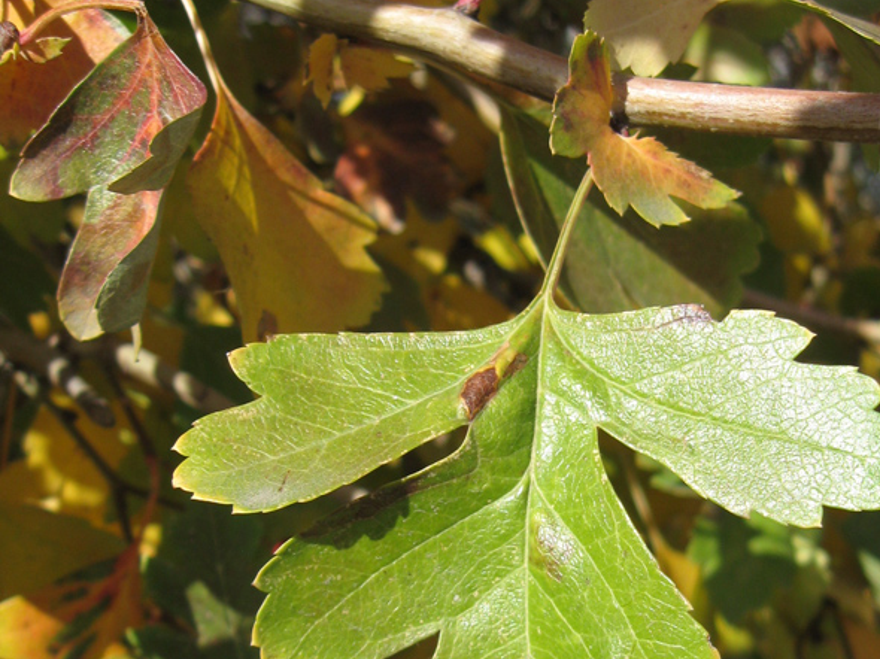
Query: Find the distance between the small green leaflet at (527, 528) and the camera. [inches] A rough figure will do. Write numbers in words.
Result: four inches
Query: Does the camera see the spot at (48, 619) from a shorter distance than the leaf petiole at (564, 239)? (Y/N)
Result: N
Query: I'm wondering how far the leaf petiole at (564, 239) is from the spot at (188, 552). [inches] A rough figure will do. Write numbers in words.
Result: two inches
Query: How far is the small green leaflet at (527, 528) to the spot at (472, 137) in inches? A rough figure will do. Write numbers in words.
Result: three inches
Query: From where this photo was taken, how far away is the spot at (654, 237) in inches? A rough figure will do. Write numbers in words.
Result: four inches
